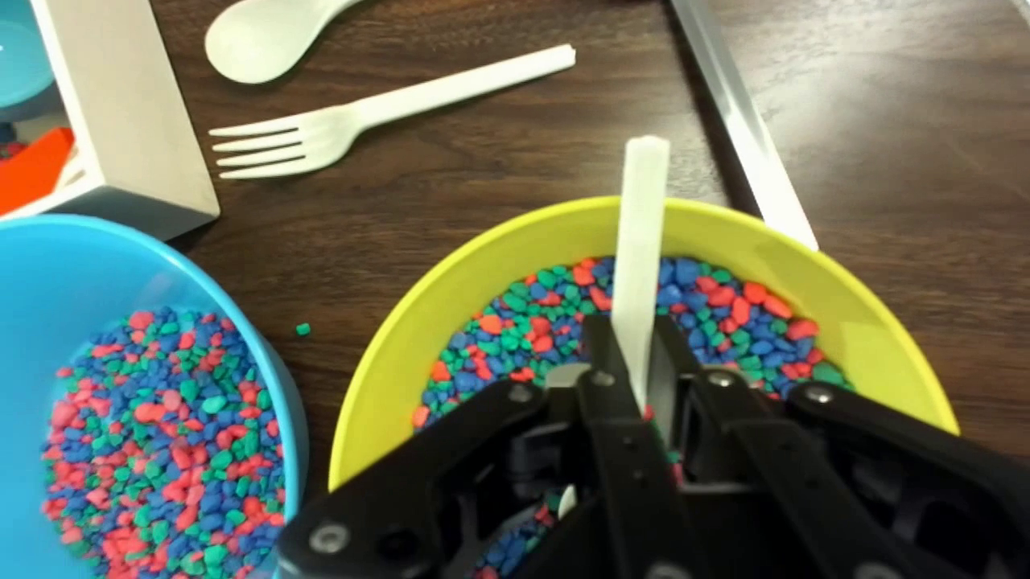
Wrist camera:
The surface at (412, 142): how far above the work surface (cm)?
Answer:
0.0 cm.
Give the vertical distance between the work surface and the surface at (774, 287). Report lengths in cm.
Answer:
4.7 cm.
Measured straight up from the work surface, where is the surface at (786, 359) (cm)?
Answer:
3.8 cm.
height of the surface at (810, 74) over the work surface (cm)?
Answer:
0.0 cm.
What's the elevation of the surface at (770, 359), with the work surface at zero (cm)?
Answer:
4.0 cm.
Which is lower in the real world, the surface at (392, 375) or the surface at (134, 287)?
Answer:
The surface at (134, 287).
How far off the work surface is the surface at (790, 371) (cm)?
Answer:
3.8 cm.
